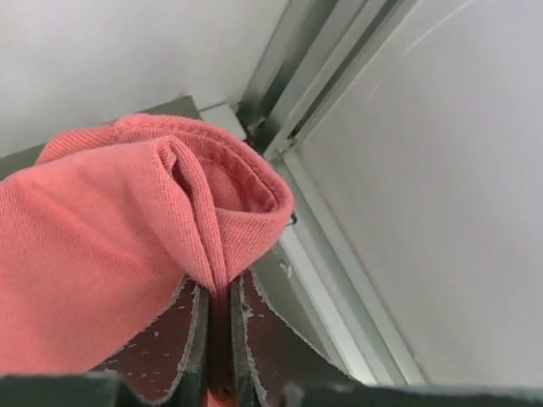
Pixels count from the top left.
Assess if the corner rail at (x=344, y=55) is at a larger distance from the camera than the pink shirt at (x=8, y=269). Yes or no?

Yes.

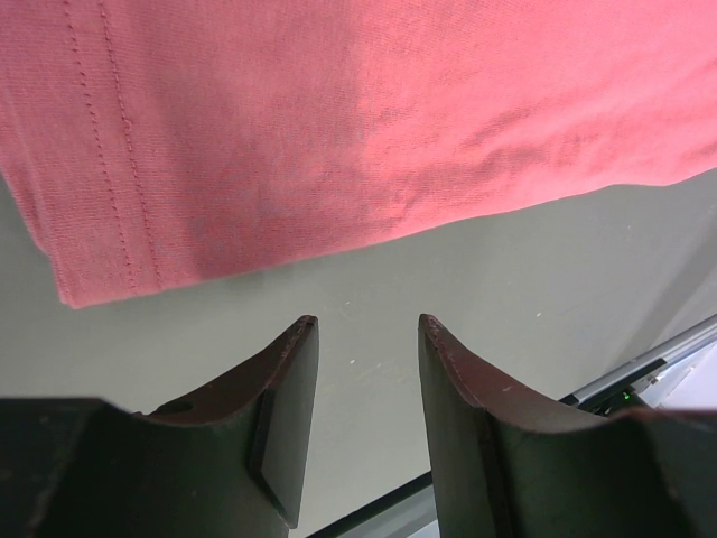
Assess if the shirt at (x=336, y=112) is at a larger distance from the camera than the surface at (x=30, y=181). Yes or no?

Yes.

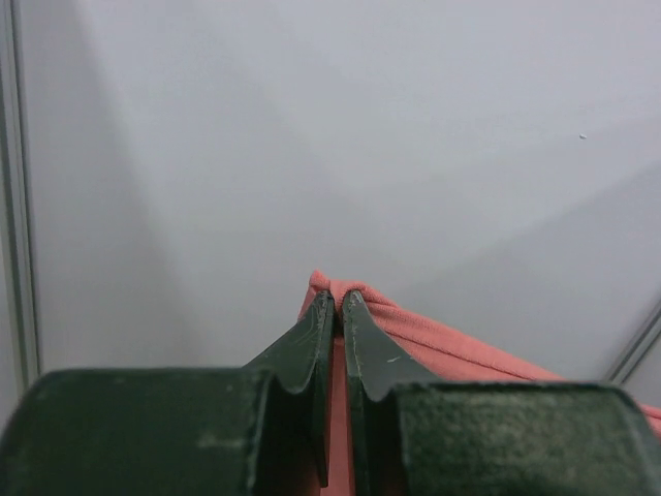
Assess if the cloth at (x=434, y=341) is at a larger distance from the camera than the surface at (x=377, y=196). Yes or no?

No.

